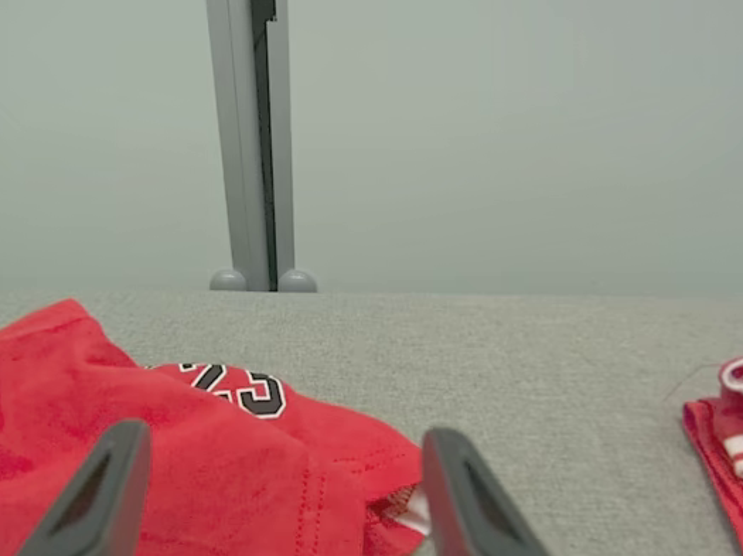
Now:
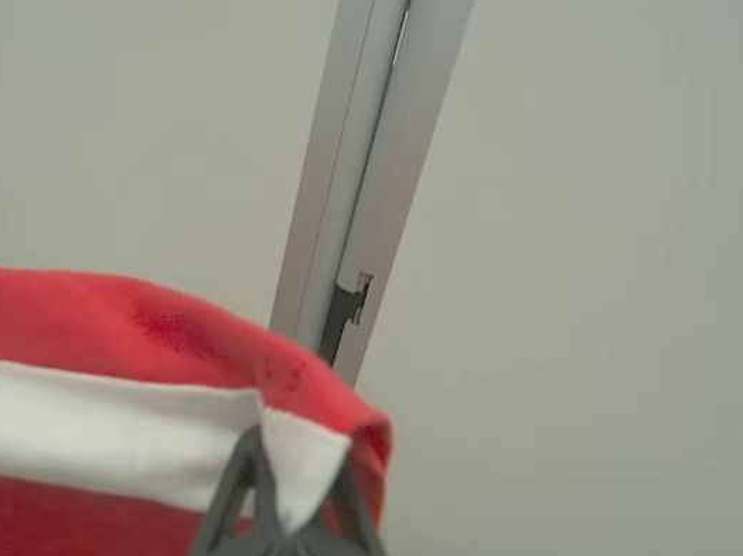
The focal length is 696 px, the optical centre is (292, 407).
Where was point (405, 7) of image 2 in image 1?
out of view
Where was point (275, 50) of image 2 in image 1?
out of view
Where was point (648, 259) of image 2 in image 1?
out of view
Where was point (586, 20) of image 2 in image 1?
out of view
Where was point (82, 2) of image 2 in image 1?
out of view
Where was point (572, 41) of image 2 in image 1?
out of view
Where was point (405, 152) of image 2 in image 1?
out of view
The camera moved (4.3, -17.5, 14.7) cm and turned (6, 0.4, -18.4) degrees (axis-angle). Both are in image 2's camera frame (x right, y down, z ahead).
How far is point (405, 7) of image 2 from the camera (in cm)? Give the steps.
Same point in image 1: out of view, so can't triangulate
Depth ≈ 38.0 cm
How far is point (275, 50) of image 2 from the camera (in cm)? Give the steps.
Same point in image 1: out of view, so can't triangulate
Depth ≈ 40.5 cm
